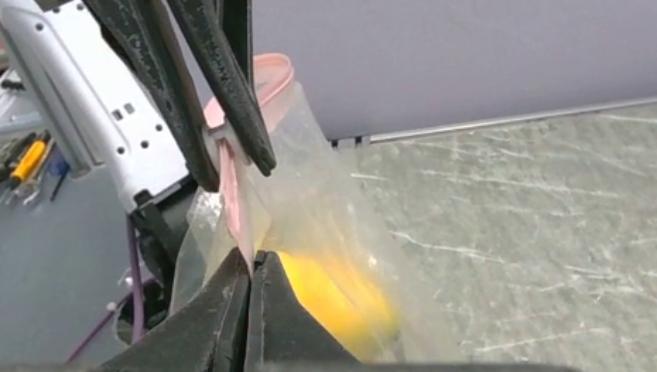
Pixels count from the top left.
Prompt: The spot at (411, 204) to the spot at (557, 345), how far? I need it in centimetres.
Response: 20.6cm

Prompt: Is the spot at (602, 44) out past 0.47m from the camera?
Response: Yes

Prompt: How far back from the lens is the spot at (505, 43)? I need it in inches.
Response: 27.9in

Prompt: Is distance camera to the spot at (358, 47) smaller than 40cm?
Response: No

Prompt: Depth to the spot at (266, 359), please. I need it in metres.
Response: 0.080m

